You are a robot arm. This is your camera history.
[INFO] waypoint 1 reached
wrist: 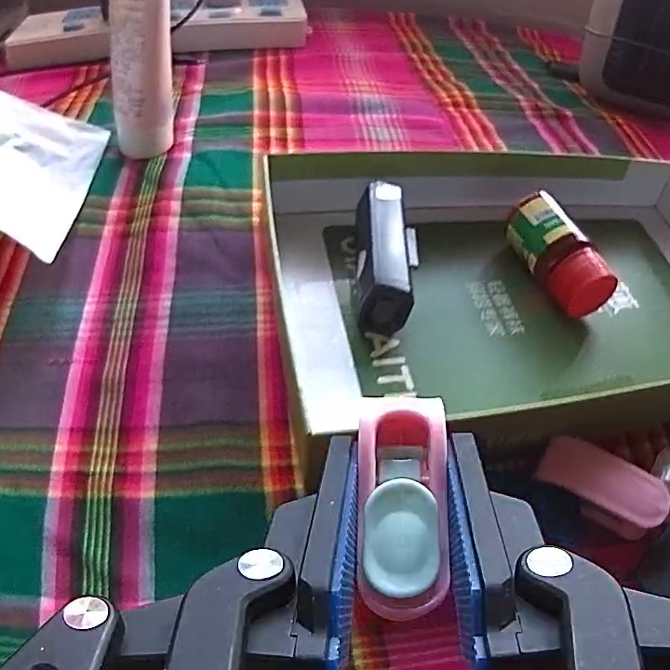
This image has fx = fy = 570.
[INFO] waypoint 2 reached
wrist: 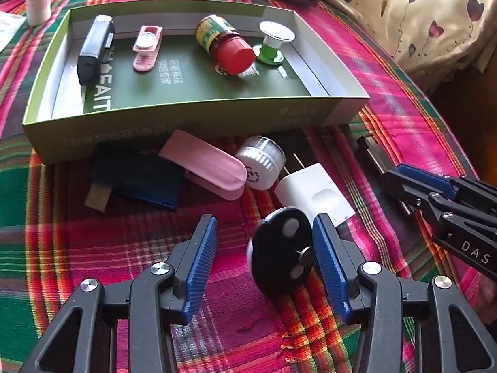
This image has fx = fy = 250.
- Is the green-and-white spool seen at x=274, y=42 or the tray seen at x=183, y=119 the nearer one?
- the tray
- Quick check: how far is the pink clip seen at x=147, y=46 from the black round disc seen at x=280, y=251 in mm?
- 163 mm
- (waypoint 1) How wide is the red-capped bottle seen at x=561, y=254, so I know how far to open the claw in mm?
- 31 mm
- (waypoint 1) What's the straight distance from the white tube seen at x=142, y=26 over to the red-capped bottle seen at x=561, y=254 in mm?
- 230 mm
